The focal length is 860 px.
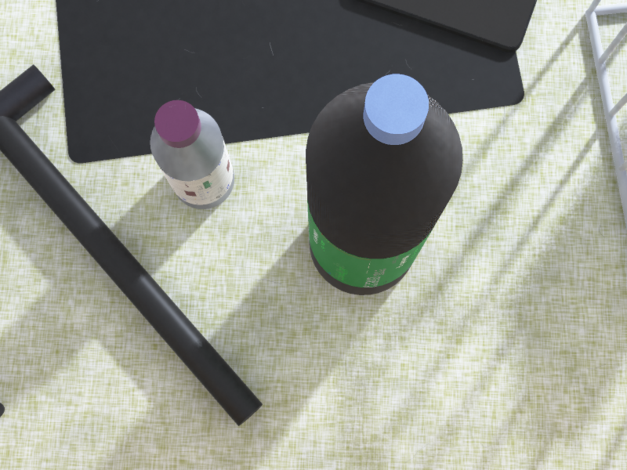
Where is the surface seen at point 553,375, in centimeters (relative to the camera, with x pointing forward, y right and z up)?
(68.2, 19.1, -11.2)

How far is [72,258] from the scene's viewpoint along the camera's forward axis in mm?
704

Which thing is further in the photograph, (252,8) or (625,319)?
(252,8)

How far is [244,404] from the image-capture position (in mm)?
653

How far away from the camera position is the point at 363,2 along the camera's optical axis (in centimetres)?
74.9

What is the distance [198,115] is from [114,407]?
244 mm

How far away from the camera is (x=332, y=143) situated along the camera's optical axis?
45.2 cm

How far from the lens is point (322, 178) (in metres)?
0.47

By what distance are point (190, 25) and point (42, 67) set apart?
0.13m

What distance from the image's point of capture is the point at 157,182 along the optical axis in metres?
0.72

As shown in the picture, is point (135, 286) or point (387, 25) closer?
point (135, 286)

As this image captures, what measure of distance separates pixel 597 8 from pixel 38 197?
50.3 cm

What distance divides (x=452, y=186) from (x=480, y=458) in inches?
11.28

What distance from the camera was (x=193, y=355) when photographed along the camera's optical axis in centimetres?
66.1

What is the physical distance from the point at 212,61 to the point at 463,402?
13.96 inches

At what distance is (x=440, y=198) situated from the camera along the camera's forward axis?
46.6 cm

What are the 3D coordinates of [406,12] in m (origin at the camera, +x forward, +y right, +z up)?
(0.741, 0.080, 0.193)

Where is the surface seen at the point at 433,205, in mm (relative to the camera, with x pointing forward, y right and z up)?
(465, 65, 16)

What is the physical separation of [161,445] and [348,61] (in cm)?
35.5

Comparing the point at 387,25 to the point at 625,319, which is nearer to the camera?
the point at 625,319

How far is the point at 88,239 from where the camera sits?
682mm
